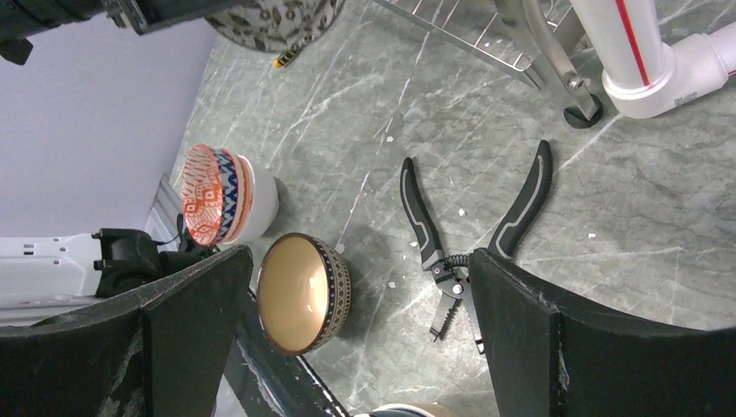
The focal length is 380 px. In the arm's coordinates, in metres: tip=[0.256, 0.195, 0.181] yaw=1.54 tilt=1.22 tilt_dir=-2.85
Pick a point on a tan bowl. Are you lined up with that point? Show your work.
Tan bowl: pixel (302, 293)
Going straight down, the gripper lands at: (524, 272)
Gap right in the picture ≈ -0.229 m
Gap up in the picture ≈ -0.014 m
Picture right, in the arm's axes = (cos(yaw), sin(yaw)) = (cos(1.54), sin(1.54)) = (0.031, 1.000)
Picture up, in the arm's axes = (-sin(yaw), cos(yaw)) = (-1.000, 0.031)
Move = gap right × picture right + gap up × picture up = -0.229 × (0.031, 1.000) + (-0.014) × (-1.000, 0.031) = (0.007, -0.229) m
Target = tip + move = (0.256, 0.195) + (0.007, -0.229) = (0.263, -0.034) m
Distance to move = √(0.007² + (-0.229)²) = 0.229 m
Lined up (within 0.02 m)? 0.229 ≥ 0.02, so no
